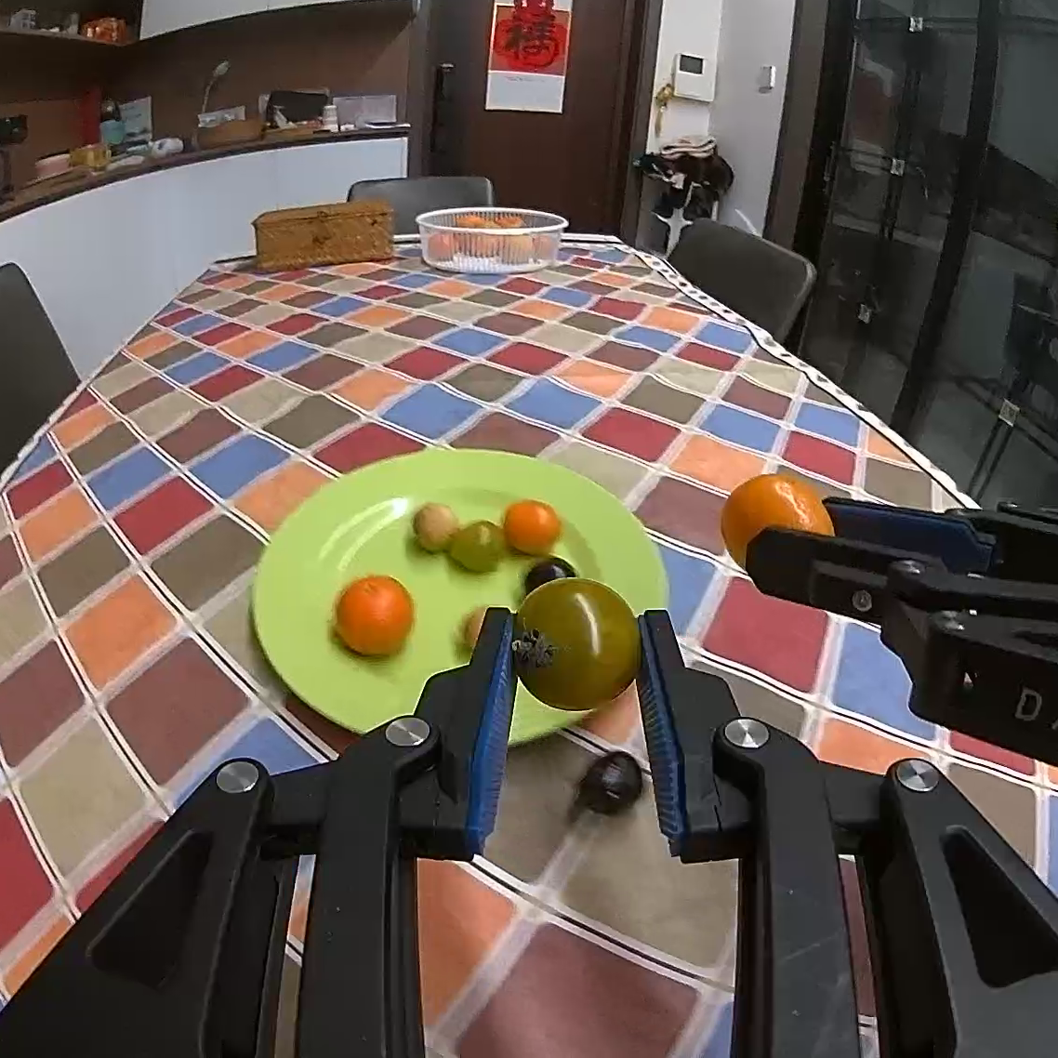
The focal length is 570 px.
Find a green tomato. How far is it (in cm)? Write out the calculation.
Pixel: (580, 642)
Edges: (553, 707), (599, 582)
Apparent span = √((599 − 553)² + (707 − 582)²) = 133 px
Physical span ≈ 2.7 cm
Depth = focal length × physical span ÷ apparent span = 570 × 2.7 ÷ 133 = 11.6 cm
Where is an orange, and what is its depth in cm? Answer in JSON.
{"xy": [773, 515], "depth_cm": 15.6}
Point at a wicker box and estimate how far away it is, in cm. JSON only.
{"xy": [324, 231], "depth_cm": 86.3}
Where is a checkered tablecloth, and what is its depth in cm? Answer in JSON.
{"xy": [360, 371], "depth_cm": 53.2}
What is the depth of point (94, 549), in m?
0.288
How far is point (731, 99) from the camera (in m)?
1.904
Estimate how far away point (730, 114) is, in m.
1.939
